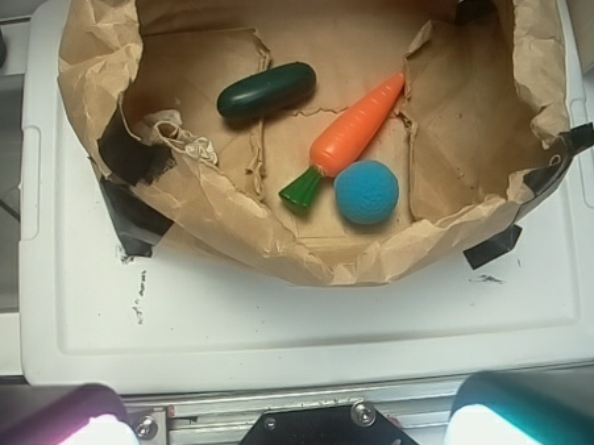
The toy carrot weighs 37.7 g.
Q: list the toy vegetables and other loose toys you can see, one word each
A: carrot, cucumber, ball
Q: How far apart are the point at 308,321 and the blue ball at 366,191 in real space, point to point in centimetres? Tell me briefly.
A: 9.4 centimetres or so.
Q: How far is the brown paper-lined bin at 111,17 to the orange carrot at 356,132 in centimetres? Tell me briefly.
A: Just about 15.9 centimetres.
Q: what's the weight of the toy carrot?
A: The toy carrot weighs 37.7 g.
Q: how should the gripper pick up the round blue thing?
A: Close the fingers gently around its middle so it doesn't roll away or get squashed.
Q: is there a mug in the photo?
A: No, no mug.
